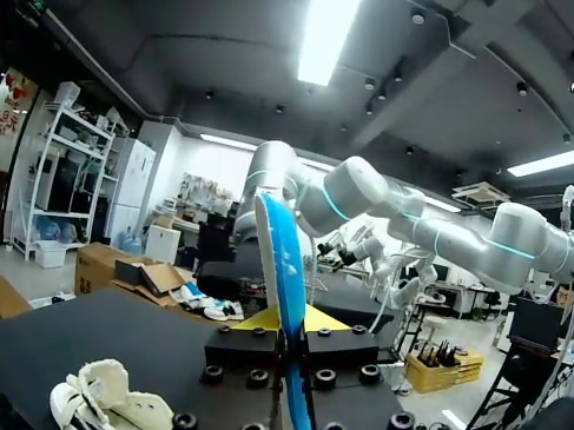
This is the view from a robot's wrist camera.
Tell me the distance from the viewpoint to the insole located at column 285, row 291. Measure in m.
Answer: Approx. 0.09 m.
Need the farther of pixel column 476, row 47 and pixel column 404, row 71 from the camera.
Answer: Pixel column 404, row 71.
Is the camera more than 0.3 m away from pixel column 492, row 275?
Answer: Yes.
Which is nearer to us in this shot, pixel column 356, row 197 or pixel column 231, row 150?
Answer: Pixel column 356, row 197.
From this vantage point, how far off is pixel column 236, row 33 (m)?
Answer: Approx. 2.65 m.
